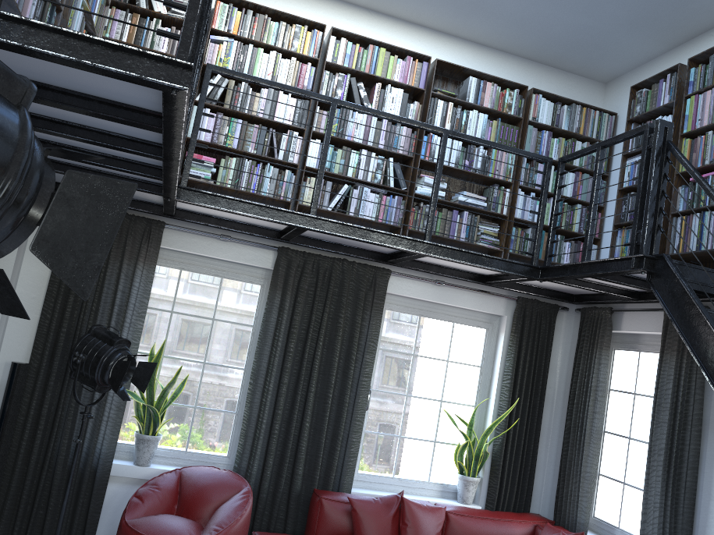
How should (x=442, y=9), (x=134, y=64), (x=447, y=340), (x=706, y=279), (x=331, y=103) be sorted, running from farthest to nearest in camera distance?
(x=447, y=340)
(x=442, y=9)
(x=331, y=103)
(x=706, y=279)
(x=134, y=64)

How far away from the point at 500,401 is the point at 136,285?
3.10m

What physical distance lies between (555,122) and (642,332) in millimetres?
1934

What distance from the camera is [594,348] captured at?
563 centimetres

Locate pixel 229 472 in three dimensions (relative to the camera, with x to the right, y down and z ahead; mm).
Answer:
(-903, 1446, 4937)

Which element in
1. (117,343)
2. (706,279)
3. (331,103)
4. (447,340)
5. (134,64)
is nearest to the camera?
(134,64)

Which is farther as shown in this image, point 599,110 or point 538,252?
point 599,110

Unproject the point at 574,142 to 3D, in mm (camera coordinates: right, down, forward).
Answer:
(1893, -1089, 5952)

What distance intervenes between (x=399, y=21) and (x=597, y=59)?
5.75 ft

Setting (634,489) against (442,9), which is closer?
(634,489)

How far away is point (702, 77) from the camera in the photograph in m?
4.73

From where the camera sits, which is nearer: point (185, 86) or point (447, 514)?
point (185, 86)

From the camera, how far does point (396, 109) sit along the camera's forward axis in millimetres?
5537

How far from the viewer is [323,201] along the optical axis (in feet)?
17.4

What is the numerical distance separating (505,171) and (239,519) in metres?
3.38

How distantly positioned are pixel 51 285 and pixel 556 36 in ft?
14.4

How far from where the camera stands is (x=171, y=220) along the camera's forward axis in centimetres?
527

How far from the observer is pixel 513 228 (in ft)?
18.8

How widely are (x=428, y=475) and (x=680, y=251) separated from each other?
2731 mm

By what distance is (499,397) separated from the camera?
19.4ft

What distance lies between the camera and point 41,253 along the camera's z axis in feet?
3.46

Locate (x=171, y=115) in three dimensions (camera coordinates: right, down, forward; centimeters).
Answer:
(-68, -56, 253)

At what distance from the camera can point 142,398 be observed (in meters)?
5.10
